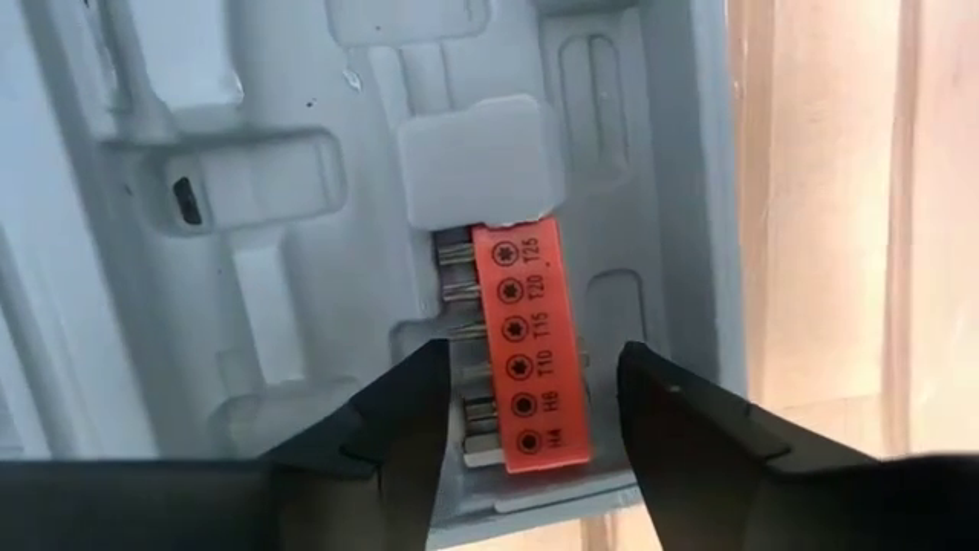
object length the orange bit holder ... 50mm
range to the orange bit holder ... 100mm
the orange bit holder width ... 18mm
